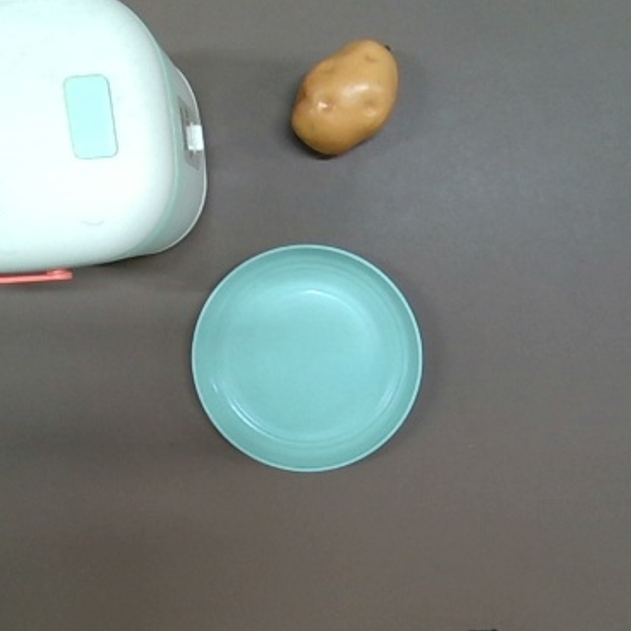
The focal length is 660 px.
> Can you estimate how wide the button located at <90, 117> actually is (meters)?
0.025 m
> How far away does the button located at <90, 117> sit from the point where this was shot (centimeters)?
37.4 cm
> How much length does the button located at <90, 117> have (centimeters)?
4.4 cm
